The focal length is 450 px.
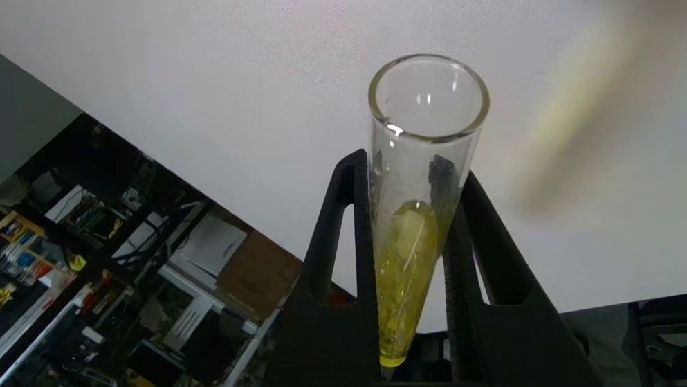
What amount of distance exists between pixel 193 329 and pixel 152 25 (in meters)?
2.723

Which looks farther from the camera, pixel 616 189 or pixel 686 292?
pixel 686 292

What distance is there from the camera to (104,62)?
34.7 centimetres

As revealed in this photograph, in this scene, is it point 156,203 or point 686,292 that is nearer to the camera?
point 686,292

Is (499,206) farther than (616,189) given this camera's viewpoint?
Yes

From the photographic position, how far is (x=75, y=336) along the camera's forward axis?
2.289 metres

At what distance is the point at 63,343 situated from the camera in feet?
7.374

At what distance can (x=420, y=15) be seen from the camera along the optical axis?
17.1cm

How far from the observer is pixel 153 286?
8.933 feet

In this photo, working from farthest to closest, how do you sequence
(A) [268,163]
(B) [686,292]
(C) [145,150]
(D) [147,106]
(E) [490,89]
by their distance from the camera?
(C) [145,150] → (D) [147,106] → (A) [268,163] → (B) [686,292] → (E) [490,89]

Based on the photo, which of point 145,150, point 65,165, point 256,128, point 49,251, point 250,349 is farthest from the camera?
point 250,349

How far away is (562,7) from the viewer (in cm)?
14.0

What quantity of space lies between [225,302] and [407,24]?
8.519 feet

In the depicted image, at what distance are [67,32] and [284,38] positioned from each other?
21.8 centimetres

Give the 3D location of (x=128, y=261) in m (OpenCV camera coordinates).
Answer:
(-0.916, 0.288, 1.947)

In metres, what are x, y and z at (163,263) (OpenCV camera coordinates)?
(-0.942, 0.366, 2.393)

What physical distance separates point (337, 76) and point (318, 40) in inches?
0.80

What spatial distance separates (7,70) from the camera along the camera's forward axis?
2.070 feet

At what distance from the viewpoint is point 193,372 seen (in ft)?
8.746

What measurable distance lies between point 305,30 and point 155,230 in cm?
208.2

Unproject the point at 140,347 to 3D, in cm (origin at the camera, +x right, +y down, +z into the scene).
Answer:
(-112.9, 85.8, 254.5)

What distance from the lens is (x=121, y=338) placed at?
2491mm

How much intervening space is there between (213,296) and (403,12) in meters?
2.666
